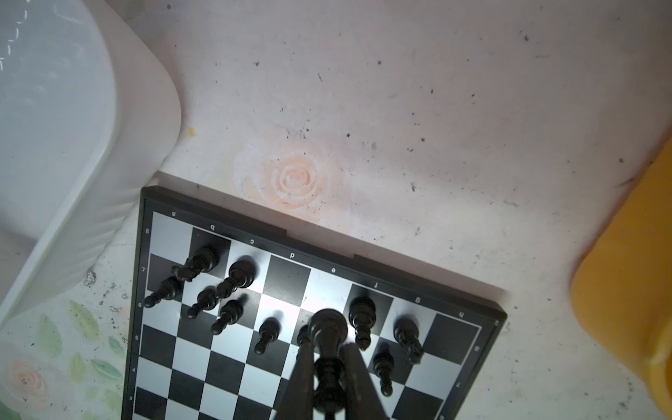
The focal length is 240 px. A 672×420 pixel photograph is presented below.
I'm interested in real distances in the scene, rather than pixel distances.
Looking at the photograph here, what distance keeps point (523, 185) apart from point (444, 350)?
12.3cm

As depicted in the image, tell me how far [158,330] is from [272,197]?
0.148m

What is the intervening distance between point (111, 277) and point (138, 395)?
0.107 m

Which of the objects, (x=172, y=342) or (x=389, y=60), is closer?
(x=389, y=60)

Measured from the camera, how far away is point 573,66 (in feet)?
0.475

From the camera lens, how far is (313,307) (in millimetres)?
180

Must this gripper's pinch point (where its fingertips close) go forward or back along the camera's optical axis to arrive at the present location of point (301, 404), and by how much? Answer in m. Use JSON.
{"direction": "back", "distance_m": 0.030}

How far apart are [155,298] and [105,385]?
0.551 feet

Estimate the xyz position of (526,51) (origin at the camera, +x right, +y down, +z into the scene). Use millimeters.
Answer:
(122, -99, 146)

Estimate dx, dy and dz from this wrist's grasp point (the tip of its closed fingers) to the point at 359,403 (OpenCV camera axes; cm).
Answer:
(0.9, -0.4, -3.0)

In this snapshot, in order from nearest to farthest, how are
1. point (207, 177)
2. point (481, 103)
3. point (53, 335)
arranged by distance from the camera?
point (481, 103) → point (207, 177) → point (53, 335)

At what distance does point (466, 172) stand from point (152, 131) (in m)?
0.210

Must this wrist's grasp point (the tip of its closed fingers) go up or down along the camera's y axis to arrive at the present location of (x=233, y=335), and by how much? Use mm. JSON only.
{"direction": "down", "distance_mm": 37}

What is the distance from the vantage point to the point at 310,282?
0.577ft

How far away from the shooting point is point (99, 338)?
0.770 ft

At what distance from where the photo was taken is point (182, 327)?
0.199 metres

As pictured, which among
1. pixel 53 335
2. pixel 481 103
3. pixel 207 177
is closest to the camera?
pixel 481 103

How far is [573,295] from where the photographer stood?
16.2 cm

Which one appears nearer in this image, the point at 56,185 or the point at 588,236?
the point at 588,236

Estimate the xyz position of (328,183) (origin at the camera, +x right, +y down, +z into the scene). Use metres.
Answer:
(-0.001, -0.027, 0.177)

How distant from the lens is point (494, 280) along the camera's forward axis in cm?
17.6

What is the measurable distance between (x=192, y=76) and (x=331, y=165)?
119 millimetres

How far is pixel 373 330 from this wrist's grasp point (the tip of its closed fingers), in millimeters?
94

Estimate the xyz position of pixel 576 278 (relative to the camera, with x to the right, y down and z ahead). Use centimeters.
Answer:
(17.0, 3.6, 16.1)

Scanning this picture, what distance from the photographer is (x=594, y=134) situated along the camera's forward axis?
15.0 cm

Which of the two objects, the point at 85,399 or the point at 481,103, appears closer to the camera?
the point at 481,103

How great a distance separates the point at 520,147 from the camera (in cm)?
15.7
